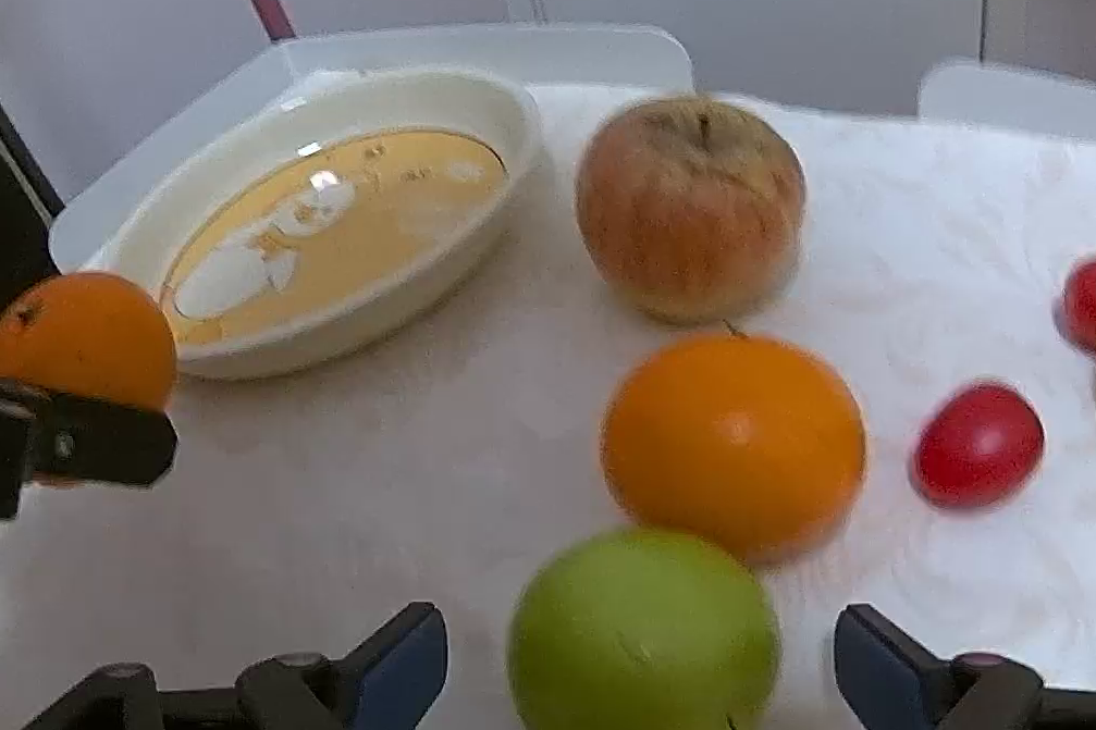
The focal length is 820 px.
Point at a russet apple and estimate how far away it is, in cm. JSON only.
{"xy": [688, 192], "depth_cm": 21.6}
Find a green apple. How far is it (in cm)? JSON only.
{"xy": [645, 648], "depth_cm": 12.4}
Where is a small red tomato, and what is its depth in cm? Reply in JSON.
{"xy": [978, 447], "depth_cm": 18.7}
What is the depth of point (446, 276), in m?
0.266
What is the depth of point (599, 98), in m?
0.364
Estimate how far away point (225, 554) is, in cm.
22.6
